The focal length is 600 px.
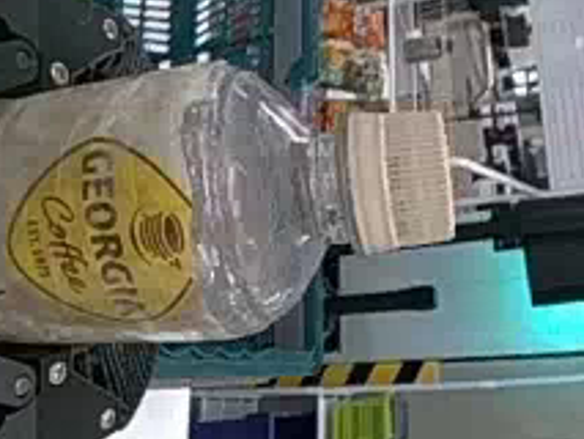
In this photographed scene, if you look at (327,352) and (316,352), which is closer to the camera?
(316,352)

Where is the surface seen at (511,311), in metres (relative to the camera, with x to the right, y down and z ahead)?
(0.805, 0.338, 2.099)

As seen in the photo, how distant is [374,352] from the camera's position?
228.7 cm

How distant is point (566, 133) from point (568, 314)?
0.850m

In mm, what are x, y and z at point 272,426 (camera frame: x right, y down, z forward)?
(-51, 600, 1747)

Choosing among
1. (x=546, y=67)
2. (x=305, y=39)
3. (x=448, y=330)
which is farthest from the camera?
(x=448, y=330)

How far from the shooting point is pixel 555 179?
4.664ft

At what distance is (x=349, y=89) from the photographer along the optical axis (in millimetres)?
1709

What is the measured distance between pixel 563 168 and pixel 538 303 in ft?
1.147

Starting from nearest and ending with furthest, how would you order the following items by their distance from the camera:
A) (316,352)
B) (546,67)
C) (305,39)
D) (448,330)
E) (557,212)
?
(316,352) → (305,39) → (557,212) → (546,67) → (448,330)

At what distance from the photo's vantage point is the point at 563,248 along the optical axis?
1387 mm

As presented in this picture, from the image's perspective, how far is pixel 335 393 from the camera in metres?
1.966

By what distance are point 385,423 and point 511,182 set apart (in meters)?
0.880

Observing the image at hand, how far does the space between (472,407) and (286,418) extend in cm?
67.2

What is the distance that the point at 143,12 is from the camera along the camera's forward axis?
630 millimetres

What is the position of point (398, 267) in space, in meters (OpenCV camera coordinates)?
(0.427, 0.190, 2.334)

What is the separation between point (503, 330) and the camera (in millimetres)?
2095

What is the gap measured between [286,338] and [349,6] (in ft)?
4.892

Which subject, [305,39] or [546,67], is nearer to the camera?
[305,39]

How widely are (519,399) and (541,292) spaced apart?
0.715 meters

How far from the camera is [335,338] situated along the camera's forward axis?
2348 mm

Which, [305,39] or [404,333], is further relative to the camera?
[404,333]

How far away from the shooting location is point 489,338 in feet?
6.915
